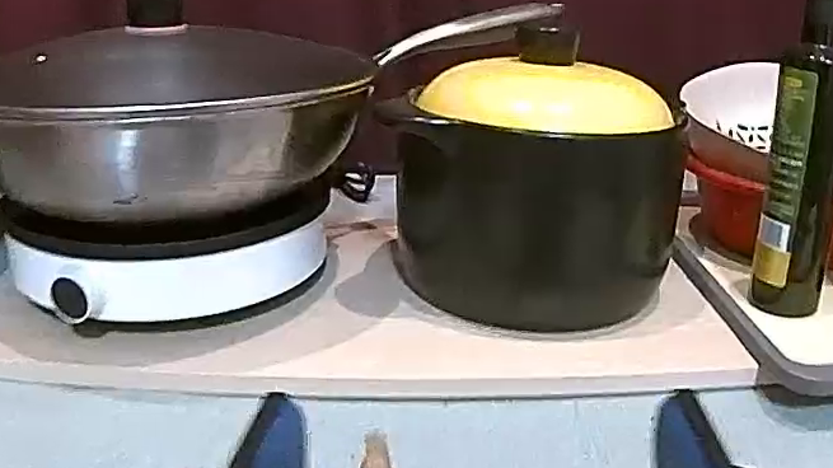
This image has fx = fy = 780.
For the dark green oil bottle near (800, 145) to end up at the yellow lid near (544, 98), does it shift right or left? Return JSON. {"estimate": "left"}
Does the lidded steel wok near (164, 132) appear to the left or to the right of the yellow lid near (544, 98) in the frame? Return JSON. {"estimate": "left"}
